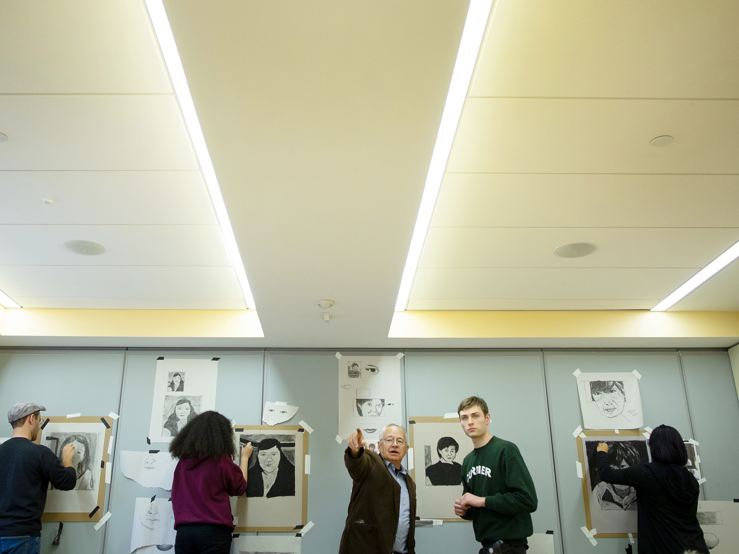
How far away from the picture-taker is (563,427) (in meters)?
4.74

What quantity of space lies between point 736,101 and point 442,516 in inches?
127

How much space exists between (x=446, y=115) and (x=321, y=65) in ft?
2.50

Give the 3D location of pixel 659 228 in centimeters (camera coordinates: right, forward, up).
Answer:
(159, 350, 27)

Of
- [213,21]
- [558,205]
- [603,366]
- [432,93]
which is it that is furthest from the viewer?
[603,366]

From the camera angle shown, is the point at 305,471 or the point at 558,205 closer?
the point at 558,205

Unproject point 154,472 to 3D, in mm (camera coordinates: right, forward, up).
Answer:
(-1568, 4403, -1422)

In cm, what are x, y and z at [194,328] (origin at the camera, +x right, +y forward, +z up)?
(-132, 455, -38)

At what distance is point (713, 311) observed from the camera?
15.7 feet

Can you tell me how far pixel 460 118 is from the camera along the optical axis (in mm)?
2518

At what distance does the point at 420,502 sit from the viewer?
4.46 meters

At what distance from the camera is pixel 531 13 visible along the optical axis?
205 centimetres

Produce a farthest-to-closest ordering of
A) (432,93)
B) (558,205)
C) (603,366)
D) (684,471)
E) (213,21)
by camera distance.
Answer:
(603,366) → (684,471) → (558,205) → (432,93) → (213,21)

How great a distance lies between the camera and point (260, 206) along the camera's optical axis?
8.71ft

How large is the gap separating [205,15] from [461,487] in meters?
3.78

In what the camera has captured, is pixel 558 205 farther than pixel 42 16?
Yes

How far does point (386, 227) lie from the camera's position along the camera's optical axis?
2.88 metres

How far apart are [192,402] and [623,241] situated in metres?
3.18

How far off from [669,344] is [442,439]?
191 cm

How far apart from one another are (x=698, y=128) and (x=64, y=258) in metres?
3.43

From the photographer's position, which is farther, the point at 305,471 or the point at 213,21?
the point at 305,471

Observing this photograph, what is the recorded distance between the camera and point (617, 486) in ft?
15.0

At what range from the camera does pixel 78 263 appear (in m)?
3.75
